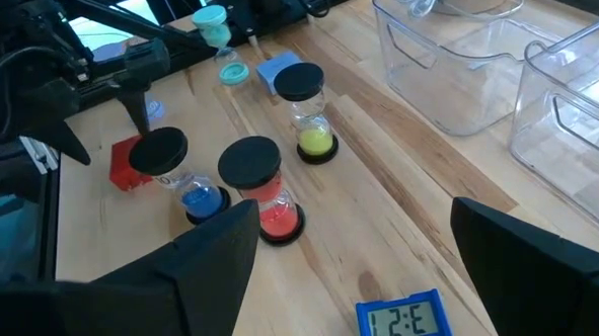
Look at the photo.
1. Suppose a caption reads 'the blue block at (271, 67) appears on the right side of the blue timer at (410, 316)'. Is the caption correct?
no
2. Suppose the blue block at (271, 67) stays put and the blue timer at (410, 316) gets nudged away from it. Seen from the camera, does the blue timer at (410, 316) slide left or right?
right
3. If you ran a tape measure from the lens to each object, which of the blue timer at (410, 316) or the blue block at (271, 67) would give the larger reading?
the blue block
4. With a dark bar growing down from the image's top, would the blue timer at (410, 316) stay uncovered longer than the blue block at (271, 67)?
yes
